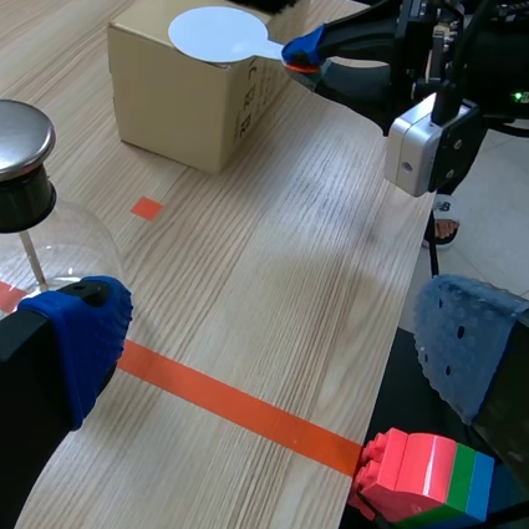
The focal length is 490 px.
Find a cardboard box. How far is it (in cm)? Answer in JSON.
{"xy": [188, 98], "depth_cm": 35.5}
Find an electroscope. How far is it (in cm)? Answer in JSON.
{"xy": [20, 235], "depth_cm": 22.0}
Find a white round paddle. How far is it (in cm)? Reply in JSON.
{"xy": [219, 30], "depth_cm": 34.2}
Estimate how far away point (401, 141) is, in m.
0.249
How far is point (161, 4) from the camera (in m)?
0.355
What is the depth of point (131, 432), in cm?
28.0
